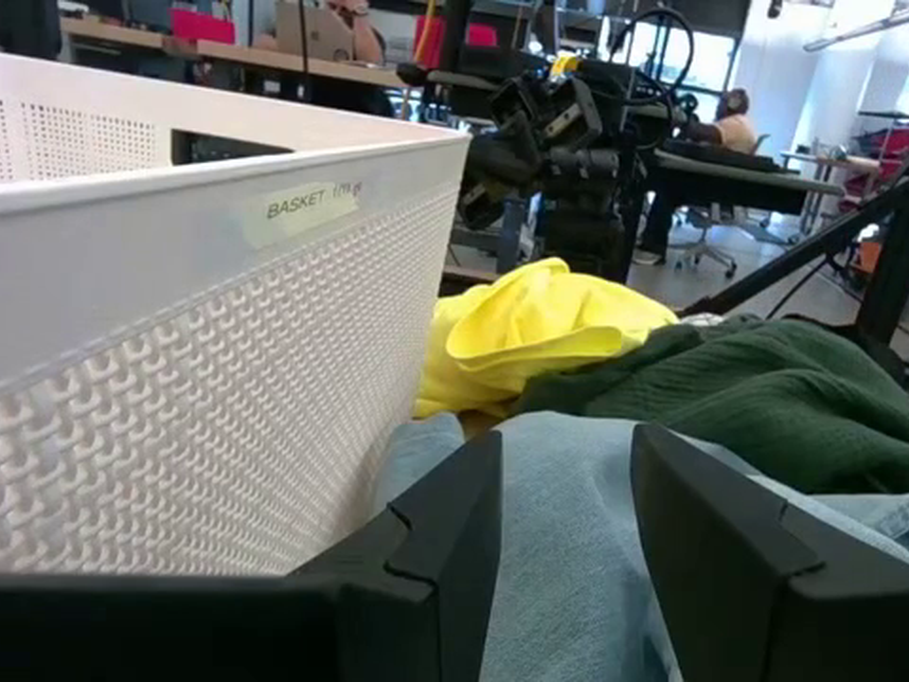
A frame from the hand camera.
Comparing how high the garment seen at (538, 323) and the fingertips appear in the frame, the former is higher.
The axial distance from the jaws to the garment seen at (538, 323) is 301 millimetres.
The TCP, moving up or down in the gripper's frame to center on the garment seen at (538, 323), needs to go 71 millimetres down.
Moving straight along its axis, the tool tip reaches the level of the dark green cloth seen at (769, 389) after 249 millimetres.
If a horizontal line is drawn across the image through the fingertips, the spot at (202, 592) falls below it.
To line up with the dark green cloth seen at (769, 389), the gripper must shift right.
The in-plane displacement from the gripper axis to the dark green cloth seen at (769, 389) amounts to 143 millimetres to the right and 97 millimetres down.
